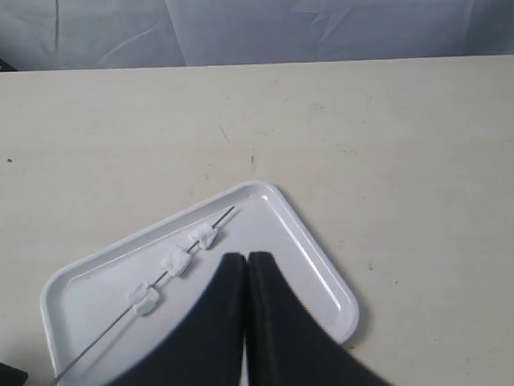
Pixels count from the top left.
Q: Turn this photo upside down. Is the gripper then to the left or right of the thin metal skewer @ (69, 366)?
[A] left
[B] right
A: A
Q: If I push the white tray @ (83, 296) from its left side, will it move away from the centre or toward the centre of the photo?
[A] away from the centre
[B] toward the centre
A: B
